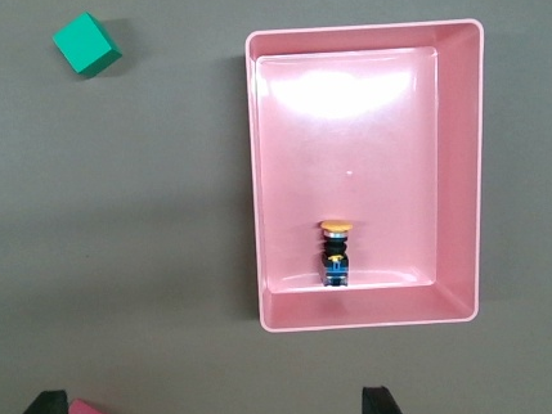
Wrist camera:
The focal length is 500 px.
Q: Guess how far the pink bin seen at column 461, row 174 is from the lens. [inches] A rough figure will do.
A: 23
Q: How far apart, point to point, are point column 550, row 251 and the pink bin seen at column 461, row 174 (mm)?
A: 190
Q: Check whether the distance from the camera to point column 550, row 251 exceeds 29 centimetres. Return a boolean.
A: True
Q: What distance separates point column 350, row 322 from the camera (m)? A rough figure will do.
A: 0.57
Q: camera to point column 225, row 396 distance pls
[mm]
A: 671
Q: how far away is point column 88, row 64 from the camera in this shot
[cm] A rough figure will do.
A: 54
